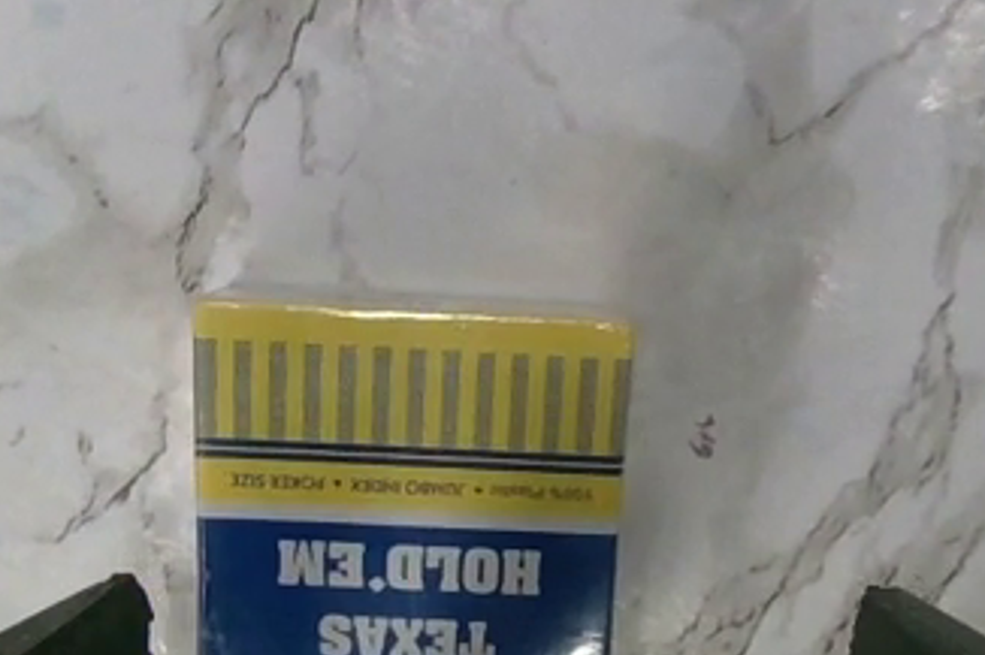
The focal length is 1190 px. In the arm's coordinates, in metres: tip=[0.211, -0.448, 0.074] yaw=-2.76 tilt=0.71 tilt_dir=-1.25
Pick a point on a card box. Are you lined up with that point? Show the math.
Card box: pixel (412, 587)
Going straight down, the gripper lands at: (497, 553)
Error right in the image ≈ -0.013 m
Error up in the image ≈ -0.006 m
Image right, in the arm's axes = (cos(yaw), sin(yaw)) = (cos(-2.76), sin(-2.76)) = (-0.928, -0.372)
Image up, in the arm's axes = (-sin(yaw), cos(yaw)) = (0.372, -0.928)
Move = error right × image right + error up × image up = -0.013 × (-0.928, -0.372) + (-0.006) × (0.372, -0.928) = (0.010, 0.010) m
New position = tip + move = (0.211, -0.448) + (0.010, 0.010) = (0.221, -0.438) m
Length of the move = √(0.010² + 0.010²) = 0.014 m
Lined up (within 0.02 m)? 0.014 < 0.02, so yes
